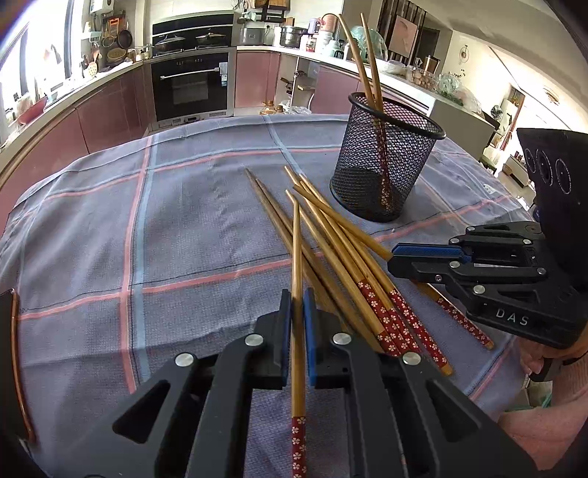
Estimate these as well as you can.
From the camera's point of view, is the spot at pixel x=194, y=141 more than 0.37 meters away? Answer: Nope.
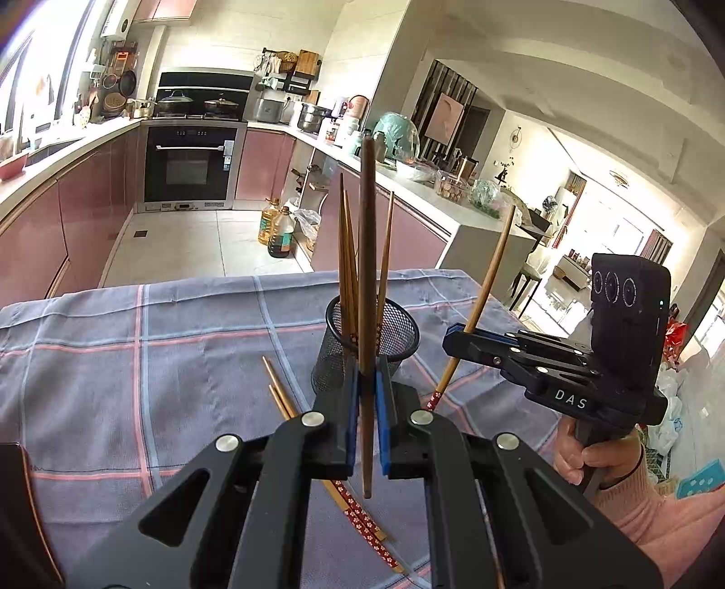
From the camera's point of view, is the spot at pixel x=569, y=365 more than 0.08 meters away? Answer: Yep.
